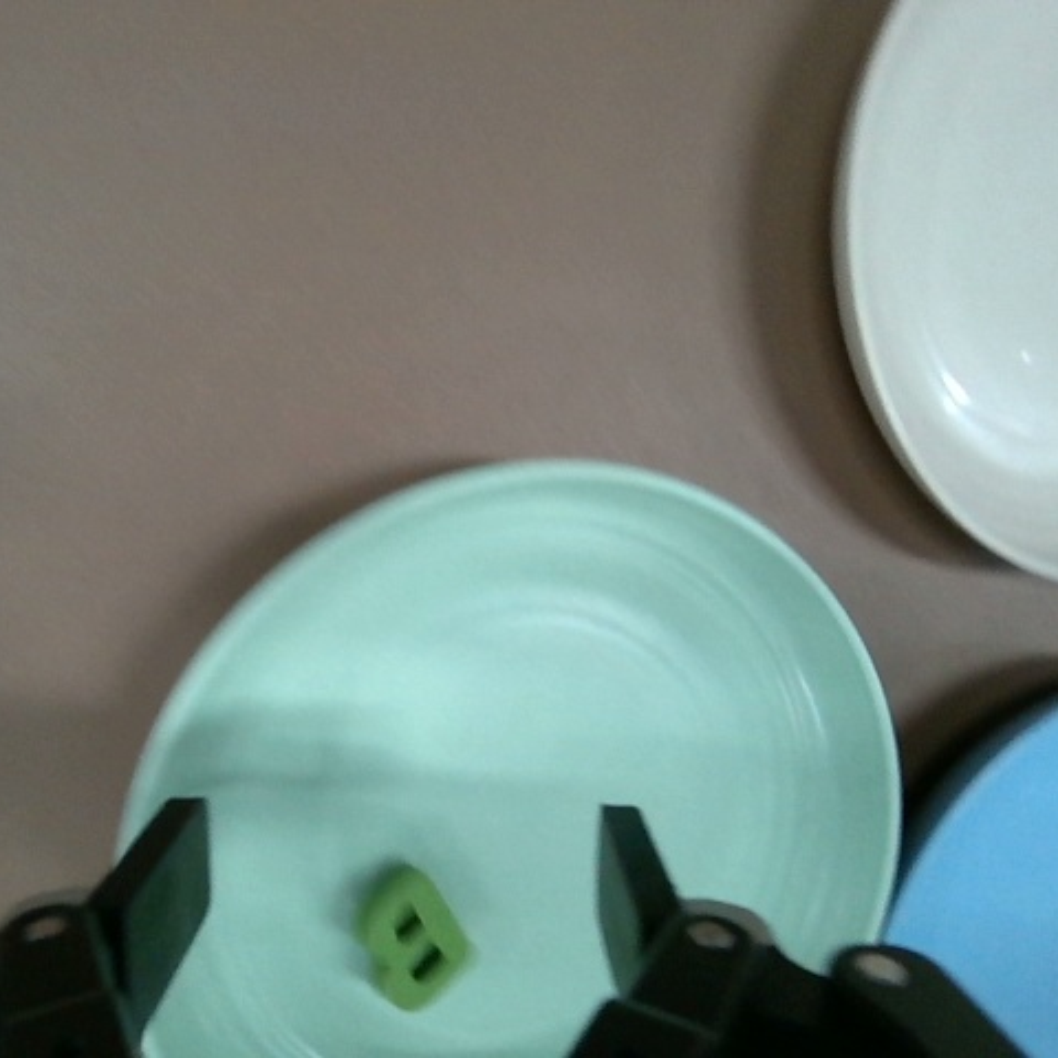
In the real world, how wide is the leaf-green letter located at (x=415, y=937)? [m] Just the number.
0.022
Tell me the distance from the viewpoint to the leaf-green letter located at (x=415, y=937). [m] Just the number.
0.212
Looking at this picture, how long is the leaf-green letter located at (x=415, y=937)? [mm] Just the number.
32
